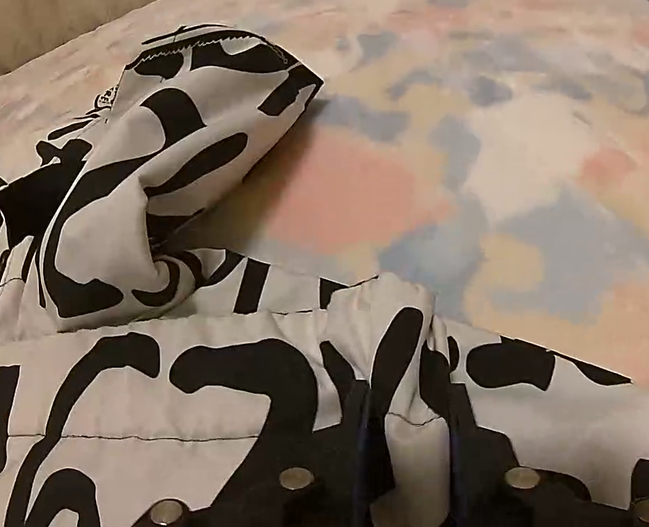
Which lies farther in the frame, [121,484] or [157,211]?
[157,211]

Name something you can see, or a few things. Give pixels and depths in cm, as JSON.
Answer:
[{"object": "pastel blanket", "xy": [599, 205], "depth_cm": 17.4}]

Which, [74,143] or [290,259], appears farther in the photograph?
[74,143]

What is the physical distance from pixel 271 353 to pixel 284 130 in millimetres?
123

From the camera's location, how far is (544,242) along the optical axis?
0.536 feet

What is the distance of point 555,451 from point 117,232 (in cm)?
15.3

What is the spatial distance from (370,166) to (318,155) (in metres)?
0.033

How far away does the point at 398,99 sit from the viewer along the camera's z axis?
0.266m

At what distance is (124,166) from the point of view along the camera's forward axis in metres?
0.154

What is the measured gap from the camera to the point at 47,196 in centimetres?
22.1

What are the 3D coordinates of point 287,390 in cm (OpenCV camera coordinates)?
(-1.1, 3.6, 12.2)

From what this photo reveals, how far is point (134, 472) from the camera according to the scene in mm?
109

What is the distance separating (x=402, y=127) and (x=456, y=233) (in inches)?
3.72

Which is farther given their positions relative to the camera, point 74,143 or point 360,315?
point 74,143

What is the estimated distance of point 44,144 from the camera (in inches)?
10.61

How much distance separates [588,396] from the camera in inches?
4.19

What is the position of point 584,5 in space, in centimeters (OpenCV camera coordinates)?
(30.5, -33.4, 39.7)

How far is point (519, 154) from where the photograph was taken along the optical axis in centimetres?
20.9
